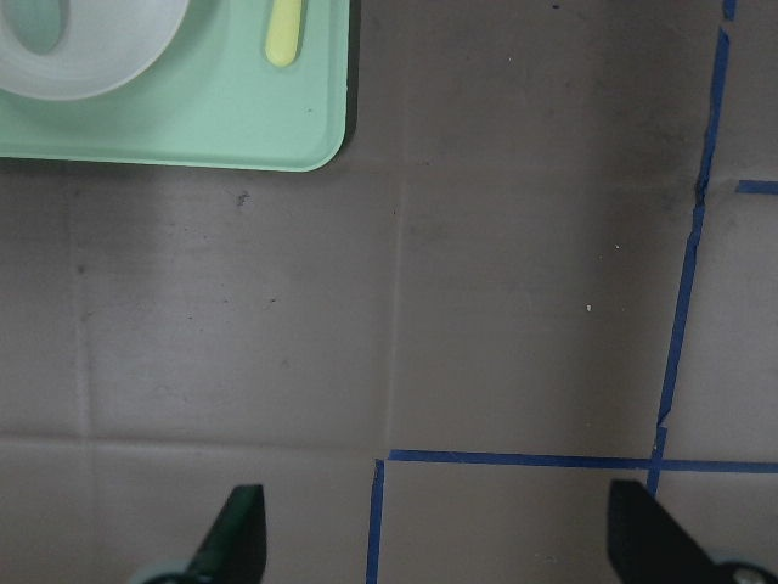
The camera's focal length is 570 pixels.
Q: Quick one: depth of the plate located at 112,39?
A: 0.403 meters.
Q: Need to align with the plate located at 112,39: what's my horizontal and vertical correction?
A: 0.213 meters to the left, then 0.210 meters up.
